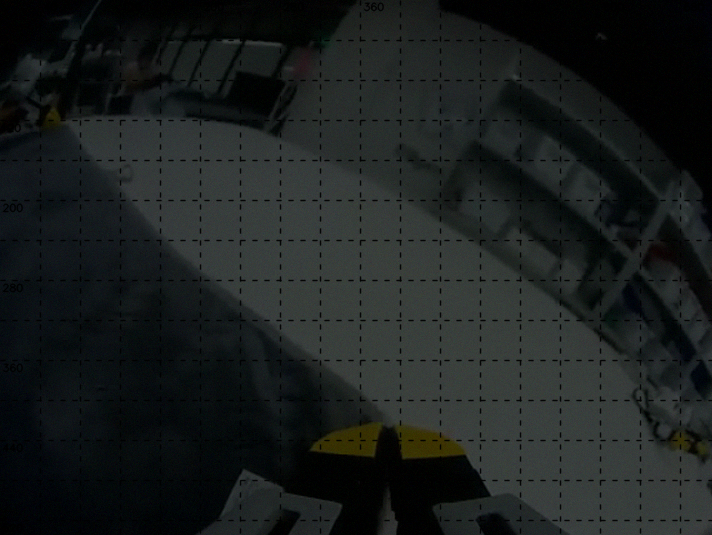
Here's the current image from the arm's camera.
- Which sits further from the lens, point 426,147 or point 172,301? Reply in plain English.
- Point 426,147 is more distant.
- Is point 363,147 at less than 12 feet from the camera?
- Yes.
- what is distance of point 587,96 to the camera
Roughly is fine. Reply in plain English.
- 5 feet from the camera.
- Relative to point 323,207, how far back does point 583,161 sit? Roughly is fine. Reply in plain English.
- by 4 feet
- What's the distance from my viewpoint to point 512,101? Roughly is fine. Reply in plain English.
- Depth: 6 feet.
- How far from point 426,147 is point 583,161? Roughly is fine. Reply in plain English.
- Straight line: 5 feet.
